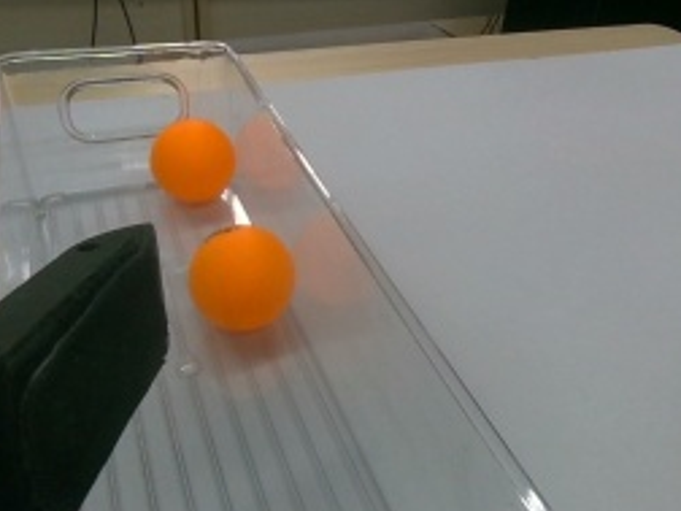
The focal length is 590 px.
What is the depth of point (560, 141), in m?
0.396
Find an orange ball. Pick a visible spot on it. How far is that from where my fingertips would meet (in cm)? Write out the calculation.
Where the fingertips would meet: at (420, 250), depth: about 11.4 cm
Orange ball: at (193, 152), depth: about 26.7 cm
Ahead = object depth - fingertip depth = 26.7 - 11.4 = 15.3 cm
Right of the fingertips: about -9.1 cm
Down from the fingertips: about -3.4 cm
Straight-line distance = sqrt(ahead^2 + right^2 + down^2) = sqrt(15.3^2 + (-9.1)^2 + (-3.4)^2) = 18.1 cm
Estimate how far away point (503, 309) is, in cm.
26.3
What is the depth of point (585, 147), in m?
0.396
